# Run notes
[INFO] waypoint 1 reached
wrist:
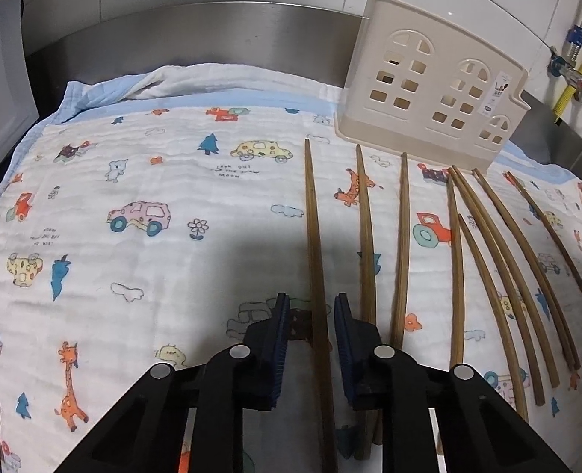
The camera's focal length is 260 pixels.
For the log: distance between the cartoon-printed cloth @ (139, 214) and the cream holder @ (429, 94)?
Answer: 24.8 cm
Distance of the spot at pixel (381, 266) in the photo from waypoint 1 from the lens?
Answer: 15.6 cm
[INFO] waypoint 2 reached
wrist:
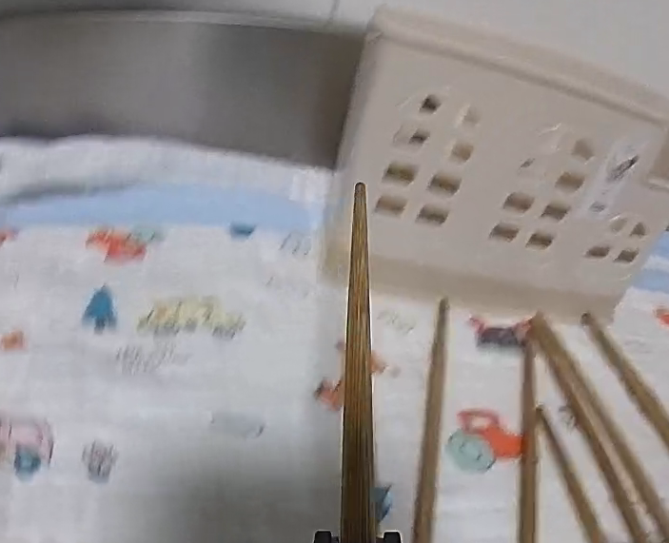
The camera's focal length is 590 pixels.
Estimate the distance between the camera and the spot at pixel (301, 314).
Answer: 29.6 cm
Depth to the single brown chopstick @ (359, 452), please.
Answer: 13.8 cm
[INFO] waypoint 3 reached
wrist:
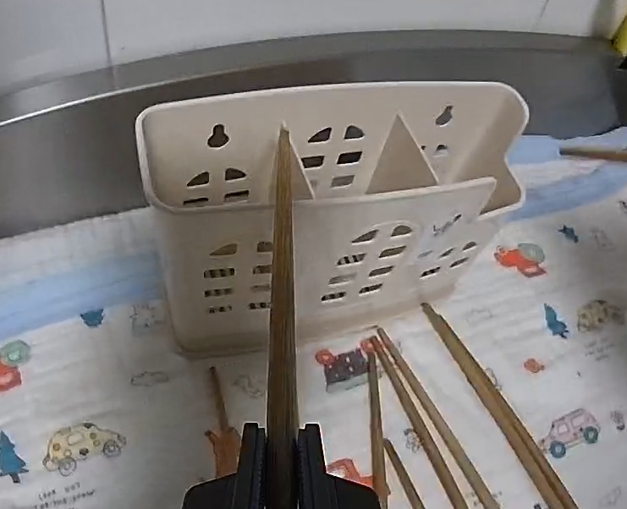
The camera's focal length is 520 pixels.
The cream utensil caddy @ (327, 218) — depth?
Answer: 21.0 cm
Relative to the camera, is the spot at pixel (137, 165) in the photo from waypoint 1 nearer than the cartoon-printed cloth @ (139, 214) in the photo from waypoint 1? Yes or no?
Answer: No
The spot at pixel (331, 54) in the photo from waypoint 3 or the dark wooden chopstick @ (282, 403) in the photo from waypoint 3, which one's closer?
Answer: The dark wooden chopstick @ (282, 403) in the photo from waypoint 3
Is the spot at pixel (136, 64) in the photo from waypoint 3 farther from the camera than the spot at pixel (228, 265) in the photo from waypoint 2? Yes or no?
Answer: No
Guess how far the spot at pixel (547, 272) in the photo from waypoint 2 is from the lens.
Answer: 31.7 cm
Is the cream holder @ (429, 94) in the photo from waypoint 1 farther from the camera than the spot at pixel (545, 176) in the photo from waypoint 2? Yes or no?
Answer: No
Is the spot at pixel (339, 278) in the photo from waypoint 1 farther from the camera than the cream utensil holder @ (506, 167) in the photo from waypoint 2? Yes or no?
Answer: No
